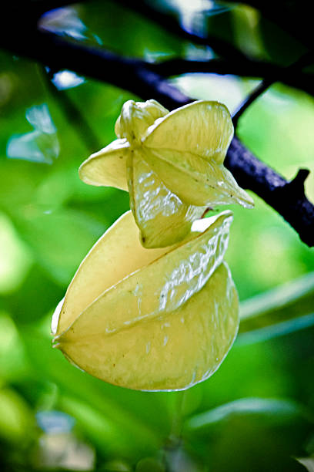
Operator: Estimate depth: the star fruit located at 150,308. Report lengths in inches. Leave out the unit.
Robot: 11.5
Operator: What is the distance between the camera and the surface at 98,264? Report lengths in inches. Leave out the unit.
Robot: 12.0
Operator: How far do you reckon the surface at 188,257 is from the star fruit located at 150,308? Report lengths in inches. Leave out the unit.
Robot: 1.1
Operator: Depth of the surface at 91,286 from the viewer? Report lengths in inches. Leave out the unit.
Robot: 11.9
